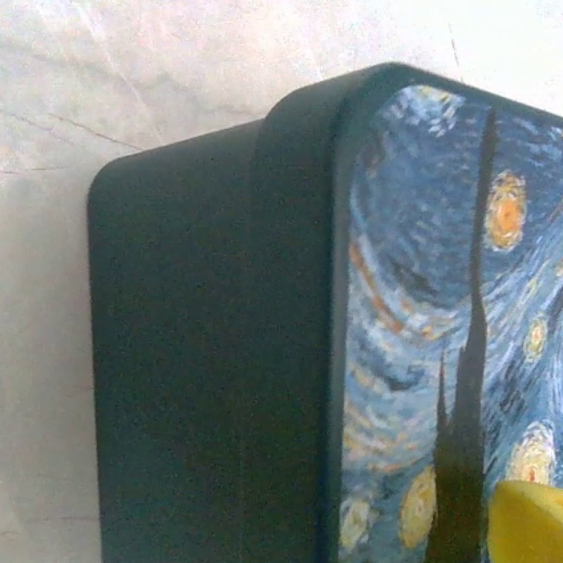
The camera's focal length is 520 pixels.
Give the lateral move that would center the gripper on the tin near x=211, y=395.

left by 0.4 centimeters

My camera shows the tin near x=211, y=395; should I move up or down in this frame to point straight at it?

up

